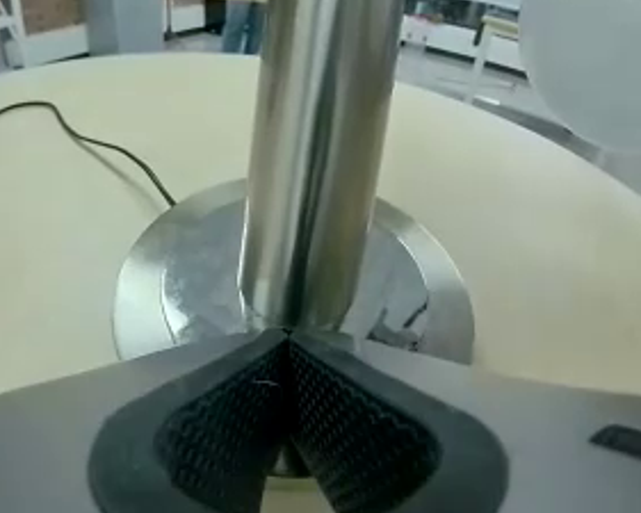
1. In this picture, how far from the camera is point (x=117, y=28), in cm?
approx. 209 cm
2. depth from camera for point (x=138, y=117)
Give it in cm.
approx. 27 cm
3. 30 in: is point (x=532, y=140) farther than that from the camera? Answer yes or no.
no
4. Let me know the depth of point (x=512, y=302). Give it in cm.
approx. 18 cm
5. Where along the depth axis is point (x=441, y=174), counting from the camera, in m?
approx. 0.26 m
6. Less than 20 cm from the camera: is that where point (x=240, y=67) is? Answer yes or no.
no
